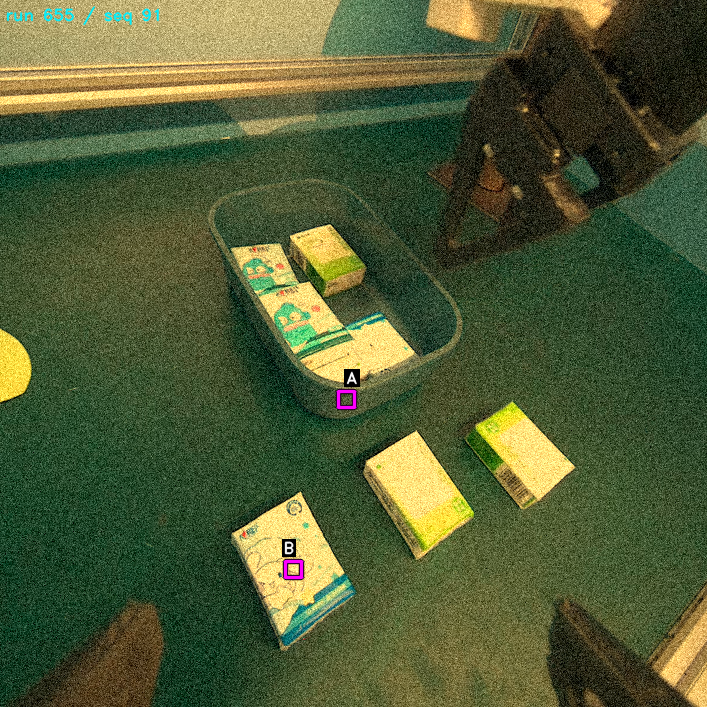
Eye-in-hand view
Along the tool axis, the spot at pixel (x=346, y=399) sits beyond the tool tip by 20.1cm.
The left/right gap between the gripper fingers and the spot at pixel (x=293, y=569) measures 3.7cm left.
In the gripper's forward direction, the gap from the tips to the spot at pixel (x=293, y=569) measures 10.6cm.
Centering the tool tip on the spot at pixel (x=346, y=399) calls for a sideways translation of 0.6cm left.
